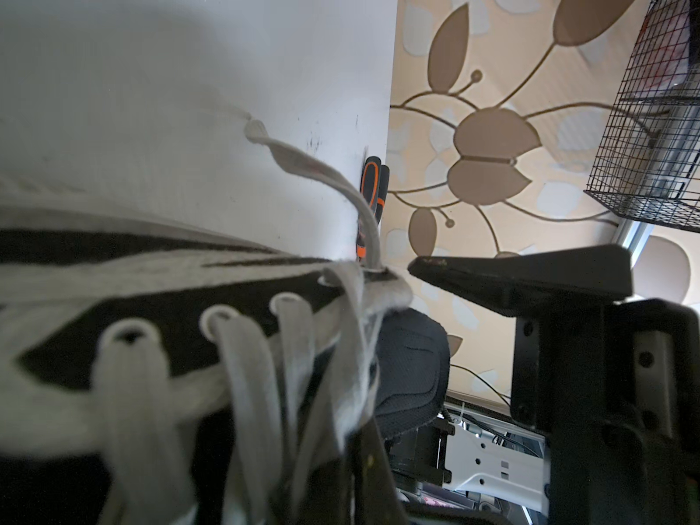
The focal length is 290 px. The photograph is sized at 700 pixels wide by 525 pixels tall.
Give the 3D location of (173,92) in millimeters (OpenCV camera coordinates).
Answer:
(-60, -55, 101)

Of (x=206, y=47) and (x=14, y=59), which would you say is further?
(x=206, y=47)

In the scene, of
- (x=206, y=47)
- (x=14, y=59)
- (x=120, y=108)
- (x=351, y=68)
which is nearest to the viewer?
(x=14, y=59)

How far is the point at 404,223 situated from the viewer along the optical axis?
591 millimetres

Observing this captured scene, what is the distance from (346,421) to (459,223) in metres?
0.535

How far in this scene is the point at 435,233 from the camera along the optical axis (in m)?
0.580

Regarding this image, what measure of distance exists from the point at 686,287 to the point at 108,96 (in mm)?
741

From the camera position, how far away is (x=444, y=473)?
0.347 metres

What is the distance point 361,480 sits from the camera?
69mm

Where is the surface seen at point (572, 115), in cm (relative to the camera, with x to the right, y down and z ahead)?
(33.7, -20.9, 43.8)

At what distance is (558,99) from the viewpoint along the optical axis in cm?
43.6

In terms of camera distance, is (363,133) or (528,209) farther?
(528,209)

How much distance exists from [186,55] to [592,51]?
1.764ft

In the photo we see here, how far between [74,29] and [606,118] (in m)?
0.588

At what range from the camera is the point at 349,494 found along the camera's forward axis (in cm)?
6.6

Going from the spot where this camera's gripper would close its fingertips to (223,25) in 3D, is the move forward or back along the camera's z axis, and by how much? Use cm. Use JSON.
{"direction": "forward", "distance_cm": 2.1}

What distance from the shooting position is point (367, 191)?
352 mm

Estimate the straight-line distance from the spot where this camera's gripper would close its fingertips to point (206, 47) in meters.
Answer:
0.138

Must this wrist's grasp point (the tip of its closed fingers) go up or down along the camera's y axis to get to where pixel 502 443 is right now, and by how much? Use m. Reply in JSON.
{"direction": "down", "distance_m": 0.190}

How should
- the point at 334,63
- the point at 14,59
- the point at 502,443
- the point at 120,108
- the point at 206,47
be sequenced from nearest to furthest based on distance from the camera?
1. the point at 14,59
2. the point at 120,108
3. the point at 206,47
4. the point at 334,63
5. the point at 502,443

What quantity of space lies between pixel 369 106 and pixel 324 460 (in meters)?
0.341

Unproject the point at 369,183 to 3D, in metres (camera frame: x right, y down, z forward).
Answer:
(0.023, -0.088, 0.350)

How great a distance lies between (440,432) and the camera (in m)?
0.376

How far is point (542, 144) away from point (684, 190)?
18.9cm

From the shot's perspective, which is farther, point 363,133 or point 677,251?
point 677,251

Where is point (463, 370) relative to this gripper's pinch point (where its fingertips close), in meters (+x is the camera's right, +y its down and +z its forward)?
(0.273, 0.194, 0.608)

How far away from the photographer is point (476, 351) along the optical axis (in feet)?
2.200
